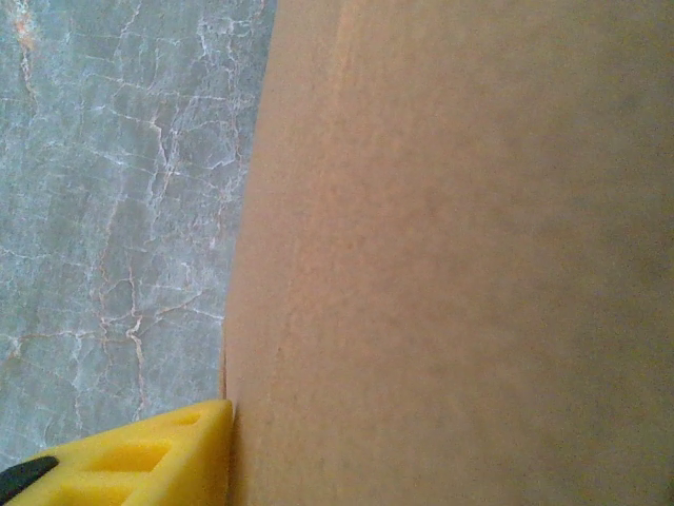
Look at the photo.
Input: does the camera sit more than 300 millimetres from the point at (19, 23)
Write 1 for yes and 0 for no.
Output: 0
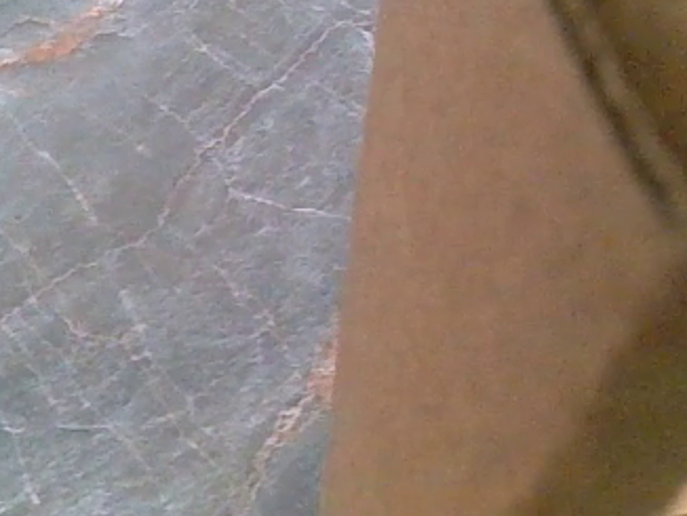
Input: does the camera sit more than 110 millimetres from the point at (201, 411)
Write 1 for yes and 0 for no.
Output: 1
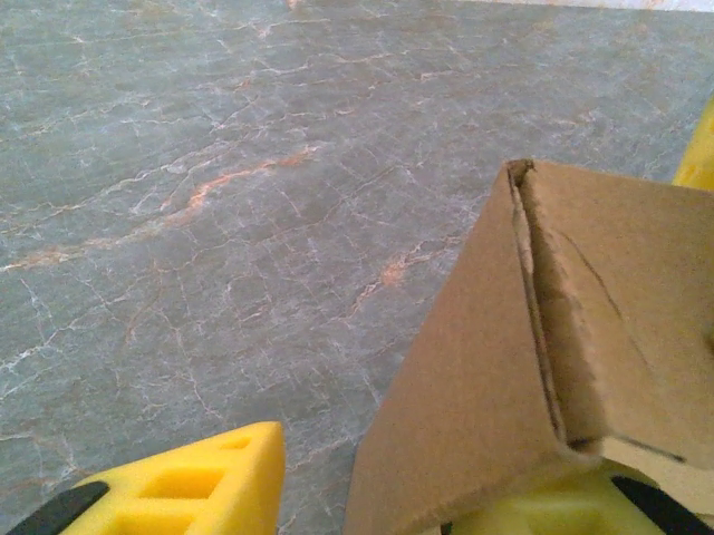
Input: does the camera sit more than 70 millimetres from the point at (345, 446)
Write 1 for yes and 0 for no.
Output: 1
